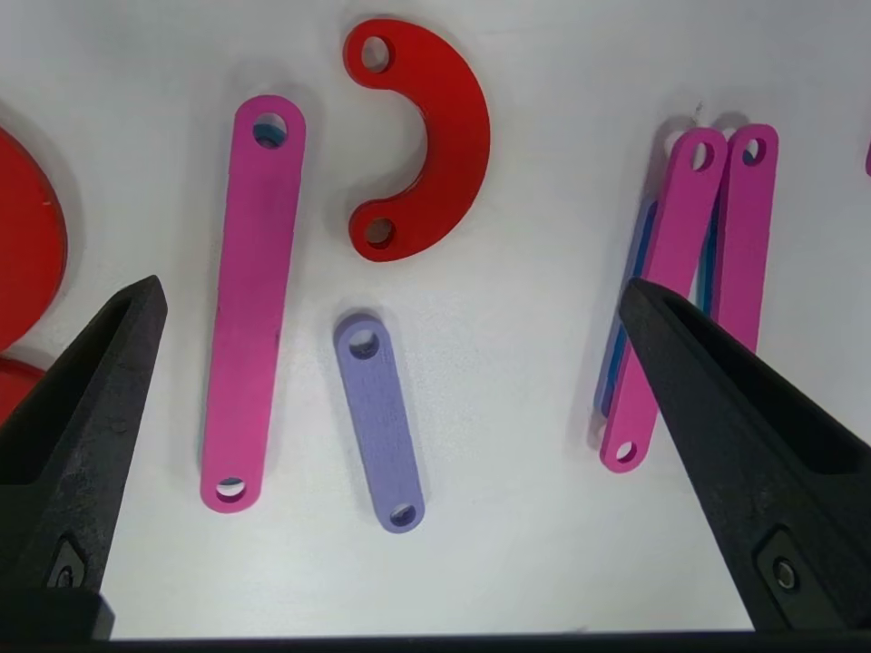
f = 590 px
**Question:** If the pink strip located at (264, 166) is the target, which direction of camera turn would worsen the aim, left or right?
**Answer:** right

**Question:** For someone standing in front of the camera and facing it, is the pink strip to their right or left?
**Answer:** right

